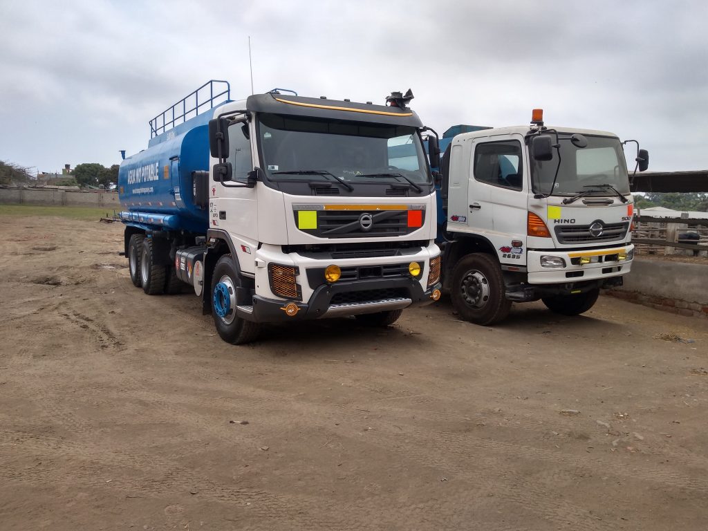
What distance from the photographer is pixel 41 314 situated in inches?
336

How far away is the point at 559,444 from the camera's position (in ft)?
13.6

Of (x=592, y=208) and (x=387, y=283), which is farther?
(x=592, y=208)

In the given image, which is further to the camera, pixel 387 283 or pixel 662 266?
pixel 662 266

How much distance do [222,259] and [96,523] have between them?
4199 mm

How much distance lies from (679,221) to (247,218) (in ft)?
29.4

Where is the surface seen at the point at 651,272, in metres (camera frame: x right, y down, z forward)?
(5.40, 0.12, 10.30)

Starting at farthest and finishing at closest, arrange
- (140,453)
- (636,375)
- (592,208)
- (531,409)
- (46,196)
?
(46,196)
(592,208)
(636,375)
(531,409)
(140,453)

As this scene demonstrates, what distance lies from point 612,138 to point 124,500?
24.7 feet

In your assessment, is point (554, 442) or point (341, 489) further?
point (554, 442)

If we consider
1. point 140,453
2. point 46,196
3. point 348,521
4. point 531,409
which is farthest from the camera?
point 46,196

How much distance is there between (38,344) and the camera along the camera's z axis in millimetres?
6805

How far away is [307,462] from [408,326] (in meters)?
4.49

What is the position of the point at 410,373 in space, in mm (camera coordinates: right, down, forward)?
(578, 1110, 5824)

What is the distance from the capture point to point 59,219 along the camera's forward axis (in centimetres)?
3197

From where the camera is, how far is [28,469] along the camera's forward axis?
362cm

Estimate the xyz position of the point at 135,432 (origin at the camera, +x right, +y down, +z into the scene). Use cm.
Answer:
(-163, 125, 423)

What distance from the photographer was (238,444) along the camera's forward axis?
406 cm

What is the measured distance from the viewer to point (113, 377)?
5559 millimetres

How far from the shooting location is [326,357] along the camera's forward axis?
21.0 ft

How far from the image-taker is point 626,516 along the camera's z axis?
318 cm

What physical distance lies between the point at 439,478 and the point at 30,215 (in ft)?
120

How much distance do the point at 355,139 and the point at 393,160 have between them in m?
0.55
